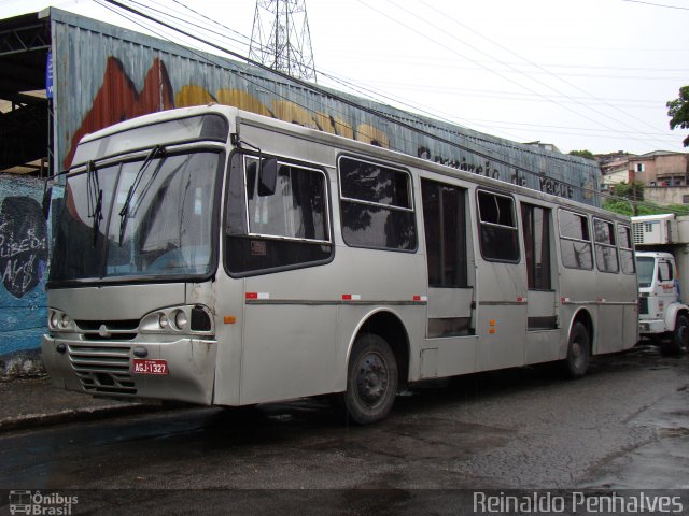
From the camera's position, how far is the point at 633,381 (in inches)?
433

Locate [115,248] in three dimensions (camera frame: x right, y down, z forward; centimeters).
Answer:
(-205, -8, 587)

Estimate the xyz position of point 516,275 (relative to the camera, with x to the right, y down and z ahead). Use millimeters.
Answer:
(2497, 258, 9516)

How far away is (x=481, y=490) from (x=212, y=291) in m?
2.58

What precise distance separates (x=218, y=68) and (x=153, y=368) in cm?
914

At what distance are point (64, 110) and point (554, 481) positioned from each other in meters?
9.17

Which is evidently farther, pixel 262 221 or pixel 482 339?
pixel 482 339

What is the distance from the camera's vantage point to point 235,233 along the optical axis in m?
5.54

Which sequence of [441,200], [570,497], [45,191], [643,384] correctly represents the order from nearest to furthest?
[570,497]
[45,191]
[441,200]
[643,384]

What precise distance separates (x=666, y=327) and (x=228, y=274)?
12.9 metres

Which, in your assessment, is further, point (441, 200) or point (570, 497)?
point (441, 200)

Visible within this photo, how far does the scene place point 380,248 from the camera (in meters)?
7.17

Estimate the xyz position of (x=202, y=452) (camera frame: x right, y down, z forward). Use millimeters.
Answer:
(-1291, 1773, 5969)

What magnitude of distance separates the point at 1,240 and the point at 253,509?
6953mm

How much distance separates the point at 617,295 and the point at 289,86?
825 centimetres

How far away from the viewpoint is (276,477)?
5082 millimetres

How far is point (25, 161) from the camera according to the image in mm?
21328

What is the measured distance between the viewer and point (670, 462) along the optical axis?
570 cm

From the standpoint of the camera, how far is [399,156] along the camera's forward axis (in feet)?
25.1

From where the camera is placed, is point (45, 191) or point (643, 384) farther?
point (643, 384)

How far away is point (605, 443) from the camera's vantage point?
6.35 m

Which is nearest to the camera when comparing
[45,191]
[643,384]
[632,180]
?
[45,191]

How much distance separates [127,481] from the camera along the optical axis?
5016 mm
